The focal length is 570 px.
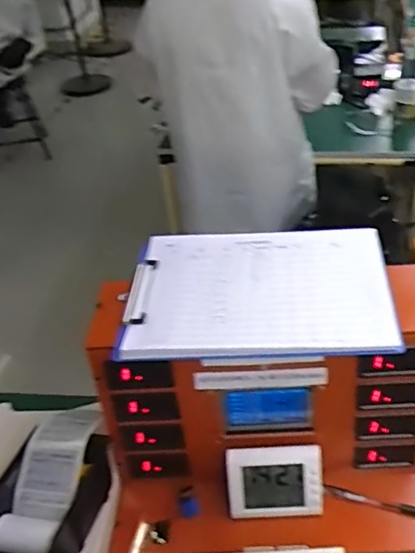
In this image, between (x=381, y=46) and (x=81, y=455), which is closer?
(x=81, y=455)

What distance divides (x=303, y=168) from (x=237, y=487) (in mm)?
1053

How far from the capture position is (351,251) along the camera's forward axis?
716 mm

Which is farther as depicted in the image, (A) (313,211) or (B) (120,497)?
(A) (313,211)

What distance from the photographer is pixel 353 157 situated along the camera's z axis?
1.622 metres

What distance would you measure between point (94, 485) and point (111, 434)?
0.208 feet

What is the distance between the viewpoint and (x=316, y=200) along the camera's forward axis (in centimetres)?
164.9

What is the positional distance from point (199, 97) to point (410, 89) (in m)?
0.756

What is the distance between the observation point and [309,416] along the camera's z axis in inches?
27.32

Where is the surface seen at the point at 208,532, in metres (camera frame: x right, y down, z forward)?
(0.002, 0.319, 0.705)

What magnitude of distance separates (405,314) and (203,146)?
885 millimetres

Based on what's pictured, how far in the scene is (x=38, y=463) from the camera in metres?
0.709

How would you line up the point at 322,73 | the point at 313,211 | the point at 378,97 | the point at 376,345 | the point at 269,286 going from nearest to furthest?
the point at 376,345 < the point at 269,286 < the point at 322,73 < the point at 313,211 < the point at 378,97

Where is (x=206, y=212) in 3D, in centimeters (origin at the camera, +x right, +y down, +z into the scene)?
(0.0, -16.2, 148.3)

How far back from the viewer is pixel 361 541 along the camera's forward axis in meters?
0.665

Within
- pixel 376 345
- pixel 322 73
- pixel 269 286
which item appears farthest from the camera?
pixel 322 73

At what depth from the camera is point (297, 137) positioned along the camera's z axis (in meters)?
1.485

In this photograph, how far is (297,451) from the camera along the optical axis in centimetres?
67.0

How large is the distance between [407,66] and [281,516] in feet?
4.882

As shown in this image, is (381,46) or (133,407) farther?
(381,46)

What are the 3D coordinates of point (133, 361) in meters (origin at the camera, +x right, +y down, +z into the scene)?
(-0.079, 0.093, 0.635)

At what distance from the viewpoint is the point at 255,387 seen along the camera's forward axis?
667 millimetres

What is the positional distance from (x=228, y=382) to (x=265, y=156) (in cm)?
89.7
